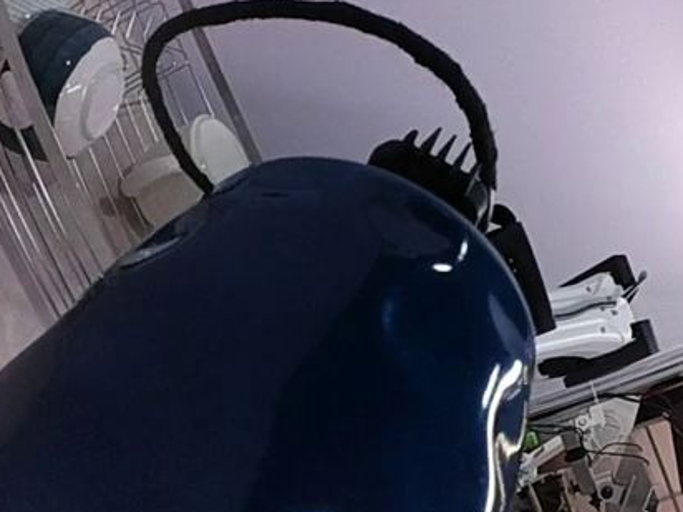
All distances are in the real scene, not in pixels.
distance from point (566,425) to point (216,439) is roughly 94.9 centimeters
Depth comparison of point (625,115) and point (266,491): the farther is point (625,115).
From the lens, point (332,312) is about 9.7 centimeters away.
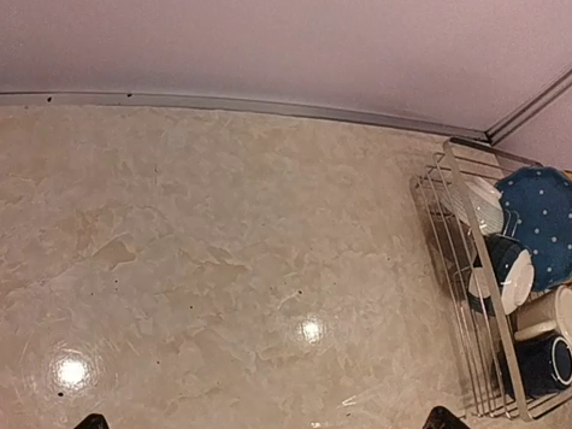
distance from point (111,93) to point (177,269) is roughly 25.1 centimeters
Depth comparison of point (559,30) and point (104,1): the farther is point (559,30).
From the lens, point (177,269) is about 42.4 centimeters away.
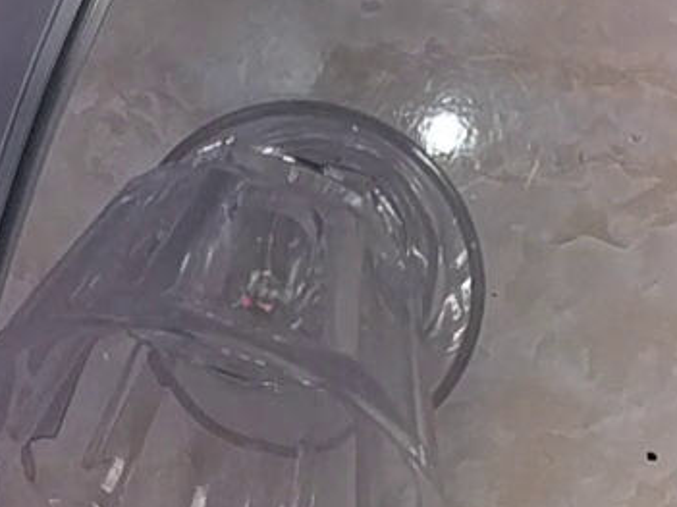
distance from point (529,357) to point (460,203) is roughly 6.3 centimeters
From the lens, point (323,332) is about 24.3 centimeters away.
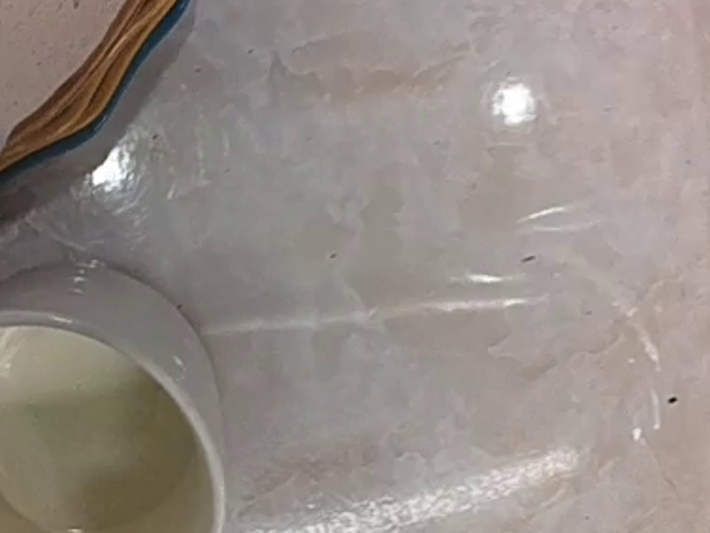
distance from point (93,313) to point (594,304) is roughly 20.9 centimeters
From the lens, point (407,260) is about 25.1 centimeters away.
